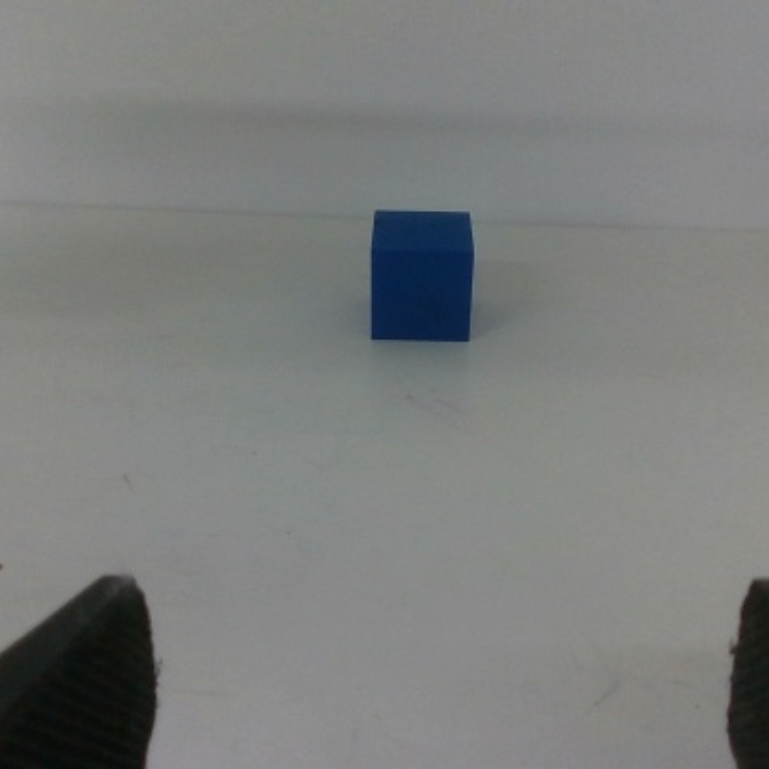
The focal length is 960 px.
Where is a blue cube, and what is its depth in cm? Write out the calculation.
Pixel: (424, 276)
Edges: (421, 212), (421, 340)
Apparent span = 340 - 212 = 128 px
True span ≈ 6.7 cm
Distance = focal length × true span / apparent span = 960 × 6.7 / 128 = 50.2 cm
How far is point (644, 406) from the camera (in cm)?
44.5
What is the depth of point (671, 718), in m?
0.294
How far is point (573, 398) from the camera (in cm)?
45.2
